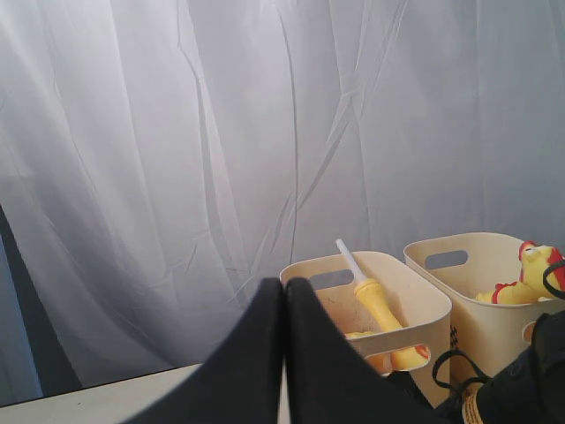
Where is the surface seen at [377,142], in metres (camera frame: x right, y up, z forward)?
(0.188, 0.097, 0.854)

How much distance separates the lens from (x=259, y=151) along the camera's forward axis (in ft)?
2.699

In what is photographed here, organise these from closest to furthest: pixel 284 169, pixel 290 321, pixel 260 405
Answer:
1. pixel 260 405
2. pixel 290 321
3. pixel 284 169

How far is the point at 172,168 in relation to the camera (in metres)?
0.809

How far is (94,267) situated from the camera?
0.884 metres

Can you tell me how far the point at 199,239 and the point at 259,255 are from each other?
12.3cm

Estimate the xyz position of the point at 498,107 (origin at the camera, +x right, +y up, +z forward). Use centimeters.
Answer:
(42.9, 16.8, 86.9)

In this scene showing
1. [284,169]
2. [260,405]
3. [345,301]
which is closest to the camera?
[260,405]

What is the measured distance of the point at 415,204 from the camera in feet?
2.910

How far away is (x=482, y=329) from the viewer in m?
0.519

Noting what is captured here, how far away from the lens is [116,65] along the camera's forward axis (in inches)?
29.79

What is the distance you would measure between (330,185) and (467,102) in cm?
31.3

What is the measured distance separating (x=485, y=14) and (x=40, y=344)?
1.160 meters

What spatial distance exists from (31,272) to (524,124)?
3.412ft

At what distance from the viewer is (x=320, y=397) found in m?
0.065

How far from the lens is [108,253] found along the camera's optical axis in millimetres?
857

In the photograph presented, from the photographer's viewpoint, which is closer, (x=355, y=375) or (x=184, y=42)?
(x=355, y=375)

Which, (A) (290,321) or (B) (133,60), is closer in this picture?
(A) (290,321)

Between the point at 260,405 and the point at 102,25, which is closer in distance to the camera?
the point at 260,405

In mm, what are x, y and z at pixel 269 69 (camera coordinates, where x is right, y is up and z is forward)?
(-22, 225, 797)

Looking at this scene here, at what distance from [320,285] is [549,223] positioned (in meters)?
0.546

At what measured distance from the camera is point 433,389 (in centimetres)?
49.6

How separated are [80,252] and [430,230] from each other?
0.710 metres
